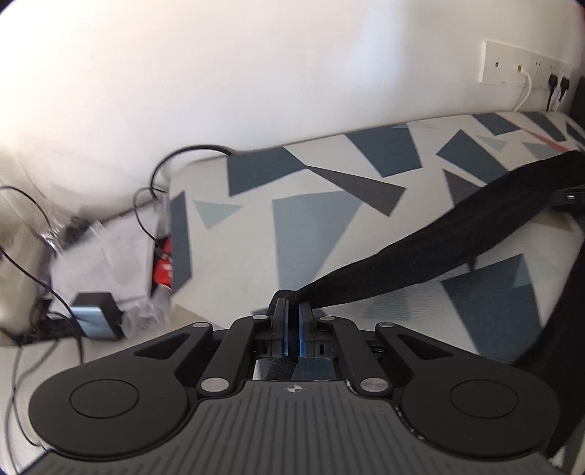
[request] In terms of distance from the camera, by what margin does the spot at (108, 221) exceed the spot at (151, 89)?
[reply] Around 9.9 centimetres.
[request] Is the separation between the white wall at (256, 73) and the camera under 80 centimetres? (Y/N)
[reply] Y.
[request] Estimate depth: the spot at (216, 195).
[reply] Around 35.9 centimetres.
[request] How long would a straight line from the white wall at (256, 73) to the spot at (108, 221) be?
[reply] Around 33.6 centimetres.
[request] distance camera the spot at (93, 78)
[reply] Around 24.2 centimetres.
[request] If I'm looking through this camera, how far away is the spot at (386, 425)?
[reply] Around 4.8 centimetres.
